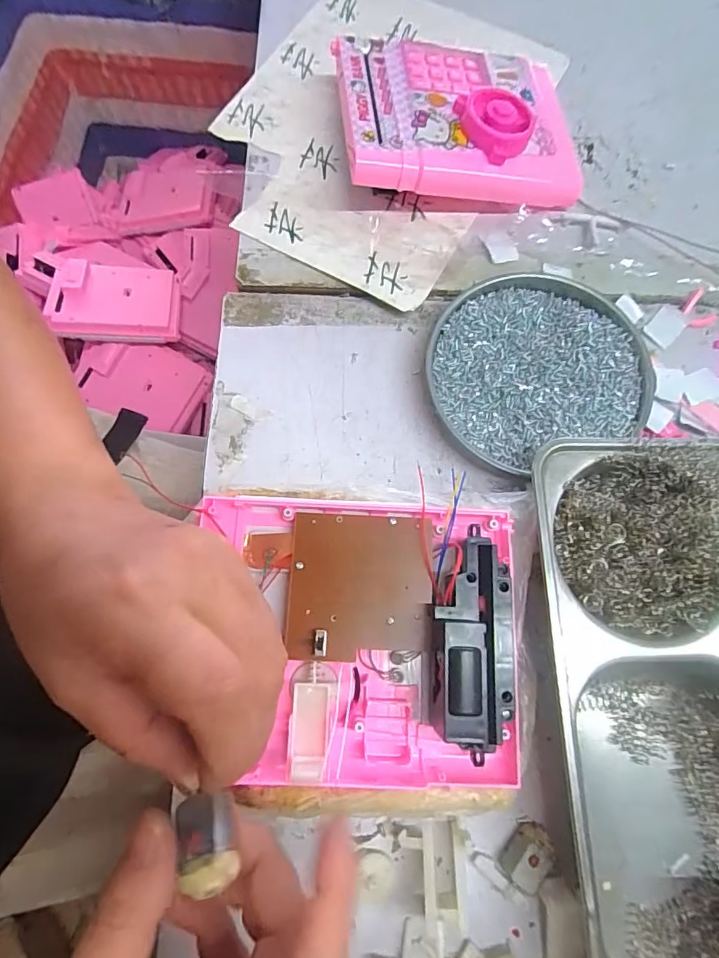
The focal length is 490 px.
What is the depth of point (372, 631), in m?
0.22
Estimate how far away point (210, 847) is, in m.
0.15
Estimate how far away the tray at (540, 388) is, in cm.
31.6
